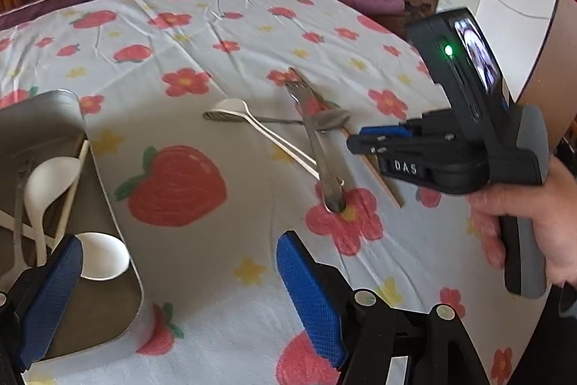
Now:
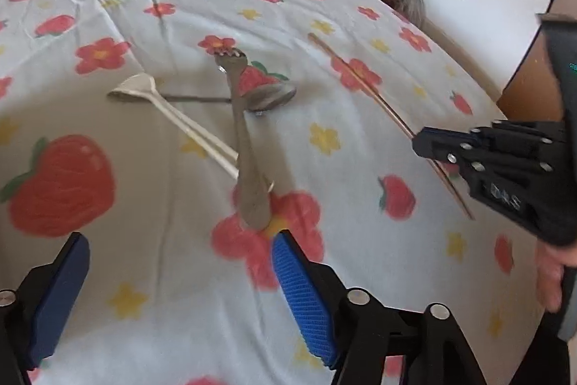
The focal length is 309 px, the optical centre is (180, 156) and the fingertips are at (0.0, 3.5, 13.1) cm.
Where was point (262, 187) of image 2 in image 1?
[336, 184]
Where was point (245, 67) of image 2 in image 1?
[309, 96]
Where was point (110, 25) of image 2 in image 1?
[186, 57]
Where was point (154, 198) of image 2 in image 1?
[259, 194]
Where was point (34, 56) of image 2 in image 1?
[121, 79]
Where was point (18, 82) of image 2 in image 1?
[110, 99]
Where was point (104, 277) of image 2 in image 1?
[228, 255]
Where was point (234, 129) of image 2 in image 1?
[310, 143]
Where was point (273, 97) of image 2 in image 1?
[334, 120]
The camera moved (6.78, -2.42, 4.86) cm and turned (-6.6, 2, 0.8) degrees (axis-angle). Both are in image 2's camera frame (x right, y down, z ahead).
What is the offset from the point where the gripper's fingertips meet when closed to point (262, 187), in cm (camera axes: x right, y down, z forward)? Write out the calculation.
Same point in image 1: (336, 184)
Lens distortion: too large to triangulate
Depth by eye ~ 17.8 cm
Right of the camera = (x - centre x) * depth / focal length = (262 - 180) * 17.8 / 309 = 4.7 cm
Down from the camera = (y - centre y) * depth / focal length = (187 - 156) * 17.8 / 309 = 1.8 cm
From the fingertips = (right, down, depth) - fingertips = (4.7, 1.8, 17.8) - (0.0, 3.5, 13.1) = (4.7, -1.7, 4.7) cm
Is that point where the fingertips would close? no
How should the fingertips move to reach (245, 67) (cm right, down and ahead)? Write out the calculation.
Same point in image 1: (309, 96)
Lens distortion: too large to triangulate
Depth by eye ~ 23.1 cm
Right of the camera ~ 5.1 cm
Down from the camera ~ -7.0 cm
From the fingertips = (right, down, depth) - fingertips = (5.1, -7.0, 23.1) - (0.0, 3.5, 13.1) = (5.1, -10.5, 10.0) cm
Is that point where the fingertips would close? no
